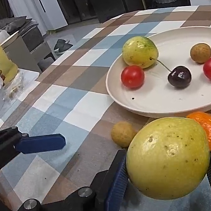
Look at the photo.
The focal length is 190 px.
| the dark cherry at (x=179, y=77) depth (from camera) (centimeters) | 20.3 |
| the yellow-green round fruit at (x=167, y=158) depth (from camera) (centimeters) | 9.0 |
| the spot at pixel (x=154, y=75) depth (from camera) (centimeters) | 25.3 |
| the spot at pixel (x=114, y=57) depth (from camera) (centimeters) | 36.2 |
| the spot at pixel (x=185, y=37) depth (from camera) (centimeters) | 27.6 |
